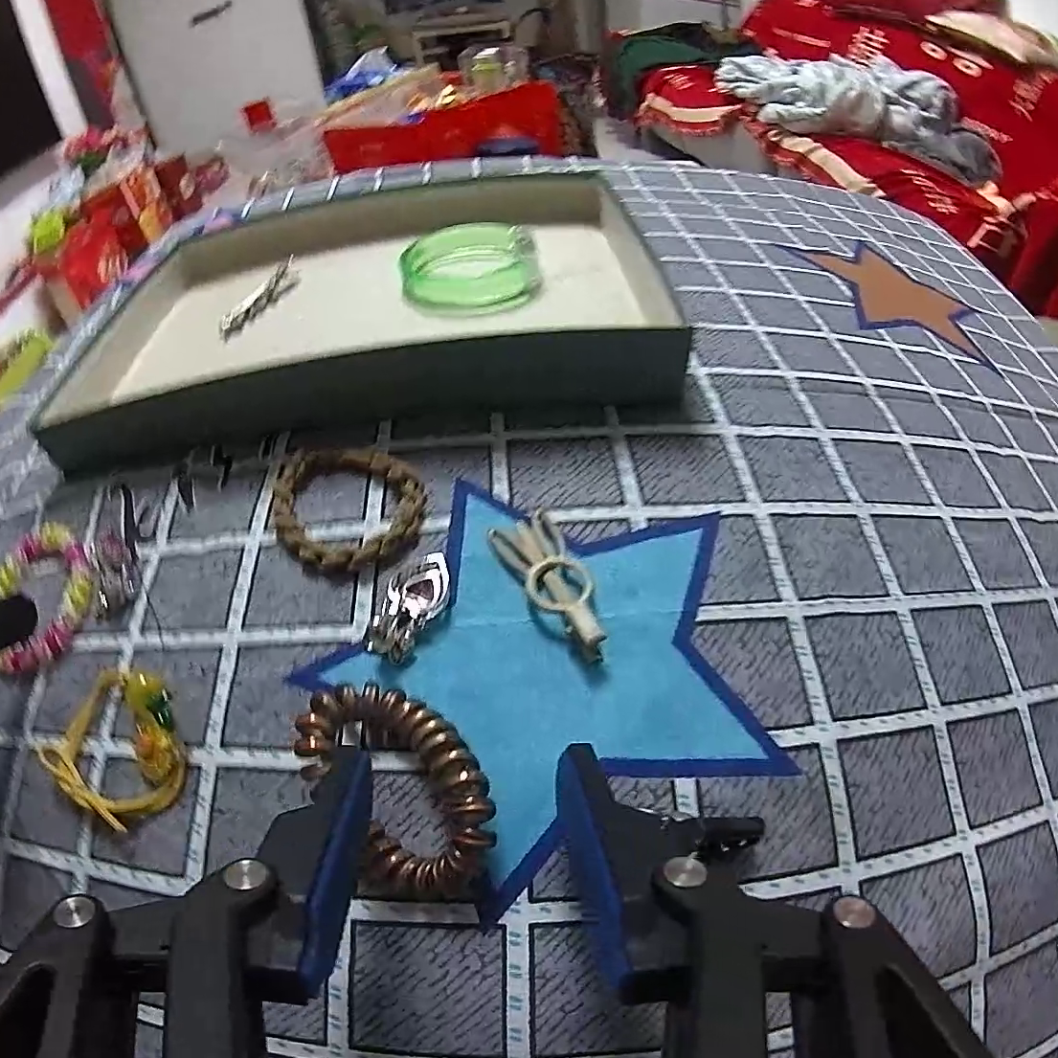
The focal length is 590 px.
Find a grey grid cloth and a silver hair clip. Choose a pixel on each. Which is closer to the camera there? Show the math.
Grey grid cloth: pixel (953, 595), depth ~ 14.9 cm
Silver hair clip: pixel (416, 598), depth ~ 17.0 cm
Depths: 14.9 < 17.0
Closer: grey grid cloth
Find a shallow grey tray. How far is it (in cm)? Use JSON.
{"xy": [351, 301], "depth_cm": 27.4}
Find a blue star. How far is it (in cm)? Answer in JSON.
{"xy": [495, 664], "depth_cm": 16.1}
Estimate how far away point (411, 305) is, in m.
0.26
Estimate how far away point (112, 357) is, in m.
0.27
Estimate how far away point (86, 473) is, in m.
0.23
